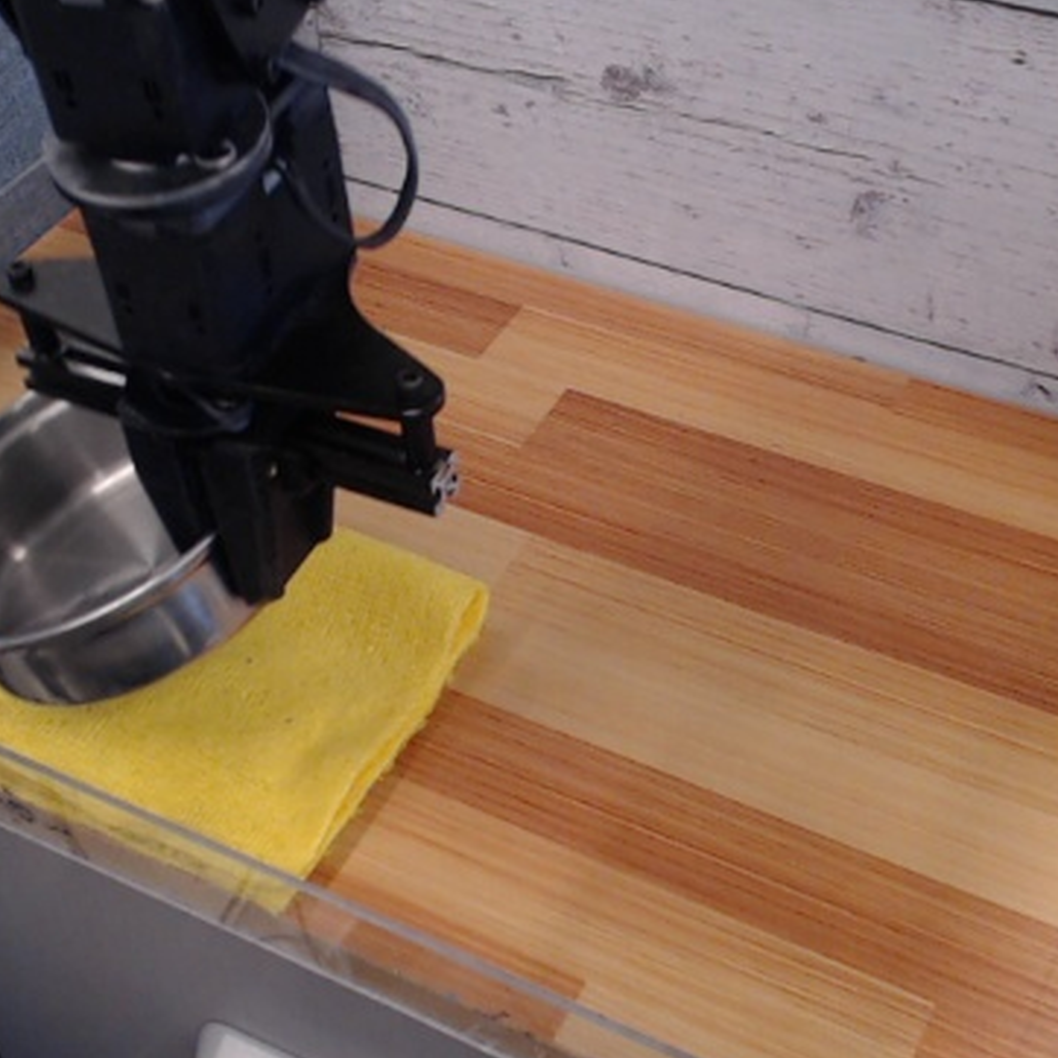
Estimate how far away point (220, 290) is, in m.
0.323
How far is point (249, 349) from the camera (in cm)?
33.8
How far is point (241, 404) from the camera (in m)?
0.359
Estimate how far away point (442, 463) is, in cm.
34.6
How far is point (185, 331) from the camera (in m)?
0.333
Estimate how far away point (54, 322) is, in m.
0.357
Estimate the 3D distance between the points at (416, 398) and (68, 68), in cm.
8.3
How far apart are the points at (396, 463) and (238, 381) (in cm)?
3.4
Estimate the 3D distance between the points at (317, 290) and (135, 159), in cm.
5.5
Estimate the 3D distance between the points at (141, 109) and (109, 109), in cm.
0.6
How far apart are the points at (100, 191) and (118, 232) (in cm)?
1.9
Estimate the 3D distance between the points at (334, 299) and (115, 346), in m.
0.044
